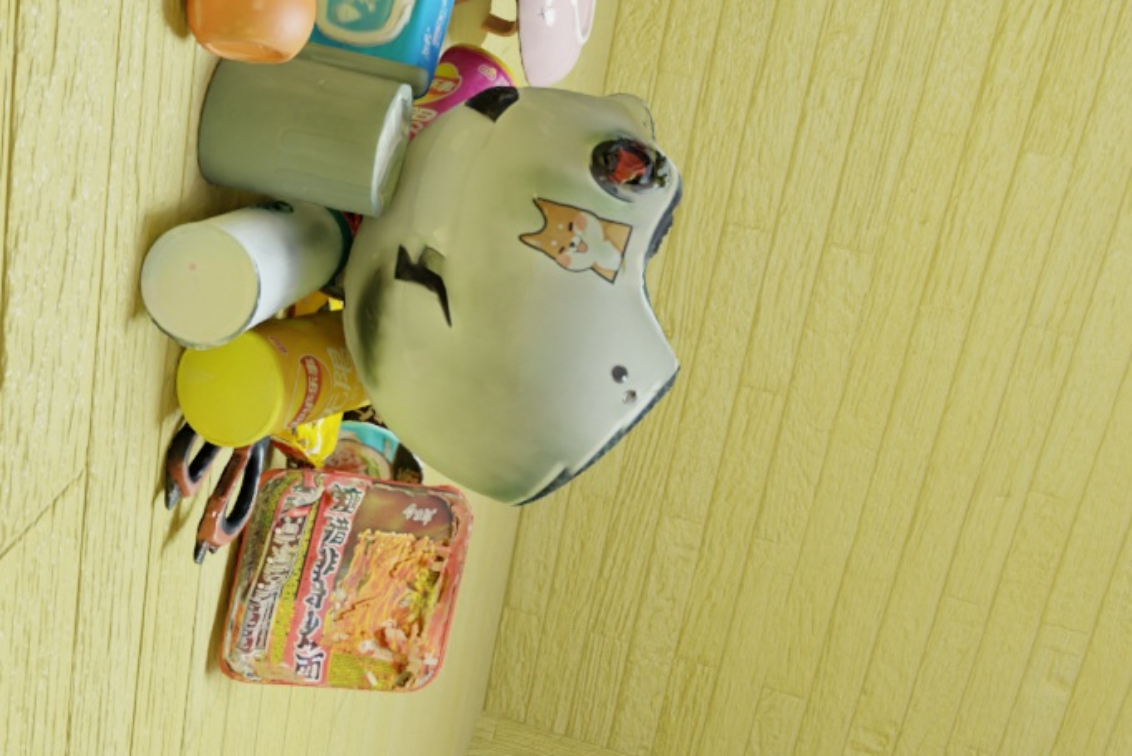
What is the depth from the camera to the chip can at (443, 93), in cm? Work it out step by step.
Edges: (504, 63), (321, 290)
Real size across the view ≈ 21.1 cm
Size in the image = √((504 − 321)² + (290 − 63)²) = 292 px
Focal length ≈ 1520 px
Depth = focal length × real size / size in the image = 1520 × 21.1 / 292 = 109.8 cm
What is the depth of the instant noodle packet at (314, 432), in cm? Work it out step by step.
Edges: (326, 296), (307, 463)
Real size across the view ≈ 12.5 cm
Size in the image = √((326 − 307)² + (463 − 296)²) = 168 px
Depth = focal length × real size / size in the image = 1520 × 12.5 / 168 = 113.1 cm
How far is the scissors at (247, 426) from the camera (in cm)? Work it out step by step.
Edges: (165, 466), (361, 396)
Real size across the view ≈ 13.7 cm
Size in the image = √((361 − 165)² + (466 − 396)²) = 208 px
Depth = focal length × real size / size in the image = 1520 × 13.7 / 208 = 100.1 cm
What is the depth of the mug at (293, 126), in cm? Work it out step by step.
Edges: (201, 109), (404, 151)
Real size across the view ≈ 12.1 cm
Size in the image = √((404 − 201)² + (151 − 109)²) = 207 px
Depth = focal length × real size / size in the image = 1520 × 12.1 / 207 = 88.9 cm
